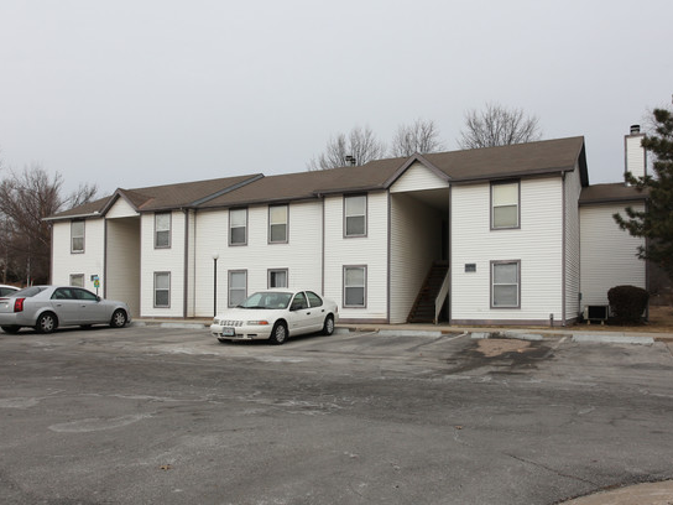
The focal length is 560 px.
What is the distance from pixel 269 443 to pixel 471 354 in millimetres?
8013

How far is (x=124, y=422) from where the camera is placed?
21.1 feet

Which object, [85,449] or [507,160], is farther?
[507,160]

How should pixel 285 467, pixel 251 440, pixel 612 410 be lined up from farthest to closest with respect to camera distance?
pixel 612 410, pixel 251 440, pixel 285 467

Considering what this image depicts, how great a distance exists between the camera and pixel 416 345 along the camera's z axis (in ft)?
46.8

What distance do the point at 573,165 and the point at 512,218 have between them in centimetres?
260

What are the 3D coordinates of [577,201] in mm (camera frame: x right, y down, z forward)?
(9414, -2006, 21796)

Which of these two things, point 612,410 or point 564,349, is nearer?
point 612,410

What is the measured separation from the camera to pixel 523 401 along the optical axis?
7.55 m

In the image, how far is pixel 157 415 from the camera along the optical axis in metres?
6.80

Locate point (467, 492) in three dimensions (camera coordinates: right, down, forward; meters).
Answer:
(0.98, 1.79, 4.19)

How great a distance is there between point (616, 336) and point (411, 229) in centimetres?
993

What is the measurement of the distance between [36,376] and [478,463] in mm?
8024

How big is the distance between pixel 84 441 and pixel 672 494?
5.18 m

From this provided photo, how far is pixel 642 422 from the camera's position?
249 inches

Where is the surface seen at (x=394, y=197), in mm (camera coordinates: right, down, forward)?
(2201, -2100, 21425)

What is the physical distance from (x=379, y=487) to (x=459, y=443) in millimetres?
1470

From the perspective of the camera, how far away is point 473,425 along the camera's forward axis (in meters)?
6.26

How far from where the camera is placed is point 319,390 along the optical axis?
27.8ft

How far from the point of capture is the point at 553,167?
18.3 meters

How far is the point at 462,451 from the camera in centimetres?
524

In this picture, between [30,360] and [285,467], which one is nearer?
[285,467]

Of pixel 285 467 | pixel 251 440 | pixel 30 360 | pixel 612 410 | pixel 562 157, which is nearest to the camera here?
pixel 285 467
